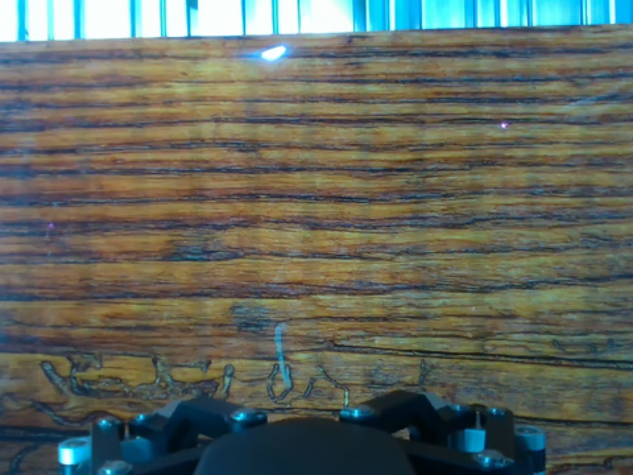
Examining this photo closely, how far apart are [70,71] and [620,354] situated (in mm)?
429

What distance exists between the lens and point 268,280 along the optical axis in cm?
41.5

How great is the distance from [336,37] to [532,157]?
16.0cm

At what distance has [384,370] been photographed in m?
0.417

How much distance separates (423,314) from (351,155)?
0.402 feet

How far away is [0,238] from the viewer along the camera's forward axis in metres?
0.410

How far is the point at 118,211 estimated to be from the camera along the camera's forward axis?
412 millimetres

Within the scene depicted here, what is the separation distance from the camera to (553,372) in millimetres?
419

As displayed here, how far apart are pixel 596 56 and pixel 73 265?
39.2 centimetres

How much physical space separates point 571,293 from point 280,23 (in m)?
0.277

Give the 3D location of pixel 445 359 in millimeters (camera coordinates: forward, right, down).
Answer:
(417, 90, 85)

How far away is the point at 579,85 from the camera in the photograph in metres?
0.419

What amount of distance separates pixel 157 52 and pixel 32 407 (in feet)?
0.849

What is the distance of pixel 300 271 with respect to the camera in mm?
416

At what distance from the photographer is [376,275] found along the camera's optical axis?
417 mm

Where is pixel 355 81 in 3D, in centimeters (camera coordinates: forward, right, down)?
(41.5, 2.7, -10.9)

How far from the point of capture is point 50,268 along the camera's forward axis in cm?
41.1

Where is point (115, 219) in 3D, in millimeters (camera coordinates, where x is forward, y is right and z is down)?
(412, -139, -12)
